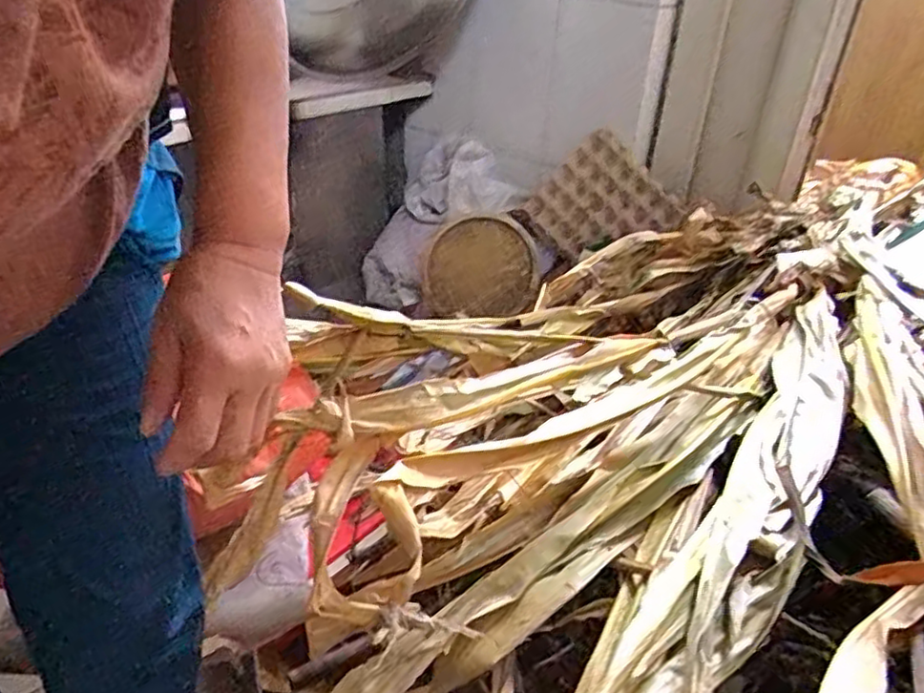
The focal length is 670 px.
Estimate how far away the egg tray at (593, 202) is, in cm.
159.5
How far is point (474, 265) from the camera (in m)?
1.666
